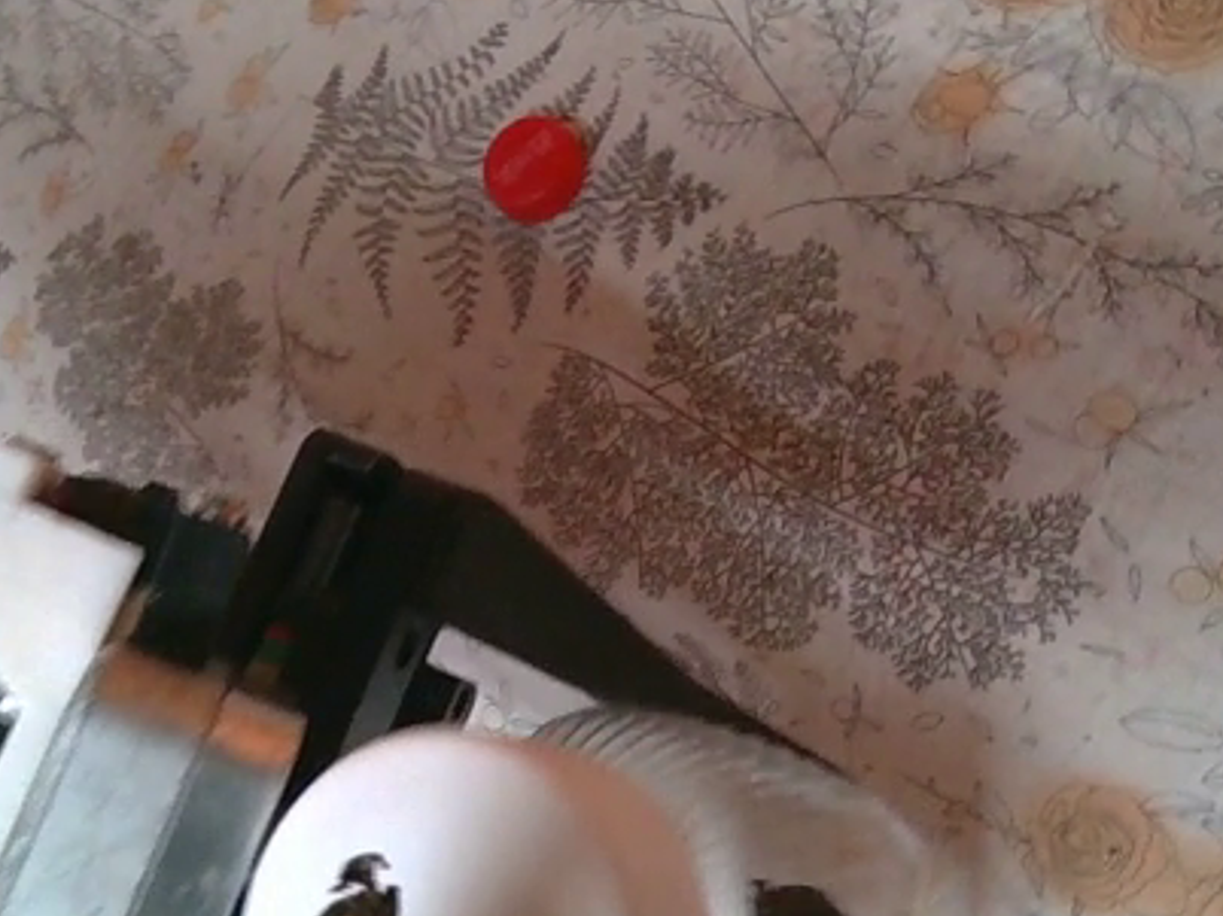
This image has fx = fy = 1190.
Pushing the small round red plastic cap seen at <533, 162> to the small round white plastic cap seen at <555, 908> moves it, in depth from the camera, closer
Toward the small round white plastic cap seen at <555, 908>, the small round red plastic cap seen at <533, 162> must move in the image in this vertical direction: down.
